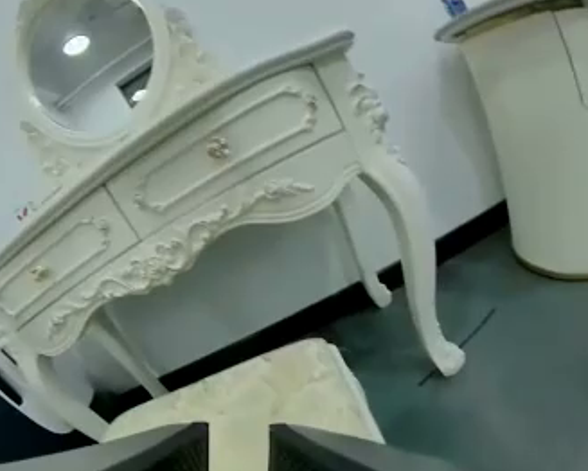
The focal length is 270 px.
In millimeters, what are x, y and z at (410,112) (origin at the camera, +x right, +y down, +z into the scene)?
(396, -418, 910)

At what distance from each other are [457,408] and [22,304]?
3.222 feet

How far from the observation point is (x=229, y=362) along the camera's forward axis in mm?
951

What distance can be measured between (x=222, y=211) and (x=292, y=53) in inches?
11.01

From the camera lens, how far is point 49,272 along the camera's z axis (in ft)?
1.283

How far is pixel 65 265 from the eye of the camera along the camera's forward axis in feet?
1.313

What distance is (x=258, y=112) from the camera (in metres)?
0.434

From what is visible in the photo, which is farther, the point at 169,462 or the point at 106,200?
the point at 106,200

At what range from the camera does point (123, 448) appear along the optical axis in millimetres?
59

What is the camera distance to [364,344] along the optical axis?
773 millimetres

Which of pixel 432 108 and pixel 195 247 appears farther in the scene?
pixel 432 108

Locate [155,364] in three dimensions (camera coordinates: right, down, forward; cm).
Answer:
(-53.5, 49.6, 88.8)

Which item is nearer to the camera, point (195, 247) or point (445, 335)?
point (195, 247)

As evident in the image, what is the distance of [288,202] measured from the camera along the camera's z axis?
1.553 feet

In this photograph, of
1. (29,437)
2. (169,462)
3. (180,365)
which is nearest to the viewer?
(169,462)

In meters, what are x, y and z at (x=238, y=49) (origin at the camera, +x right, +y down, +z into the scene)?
(-0.144, -0.577, 0.778)

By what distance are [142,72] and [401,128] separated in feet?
2.761

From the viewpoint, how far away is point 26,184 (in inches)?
25.12

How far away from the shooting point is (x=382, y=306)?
0.879 metres

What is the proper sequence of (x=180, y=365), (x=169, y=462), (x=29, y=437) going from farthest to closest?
(x=180, y=365) > (x=29, y=437) > (x=169, y=462)

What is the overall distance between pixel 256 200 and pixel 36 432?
904 mm

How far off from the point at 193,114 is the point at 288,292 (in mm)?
694

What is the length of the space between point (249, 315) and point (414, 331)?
551mm
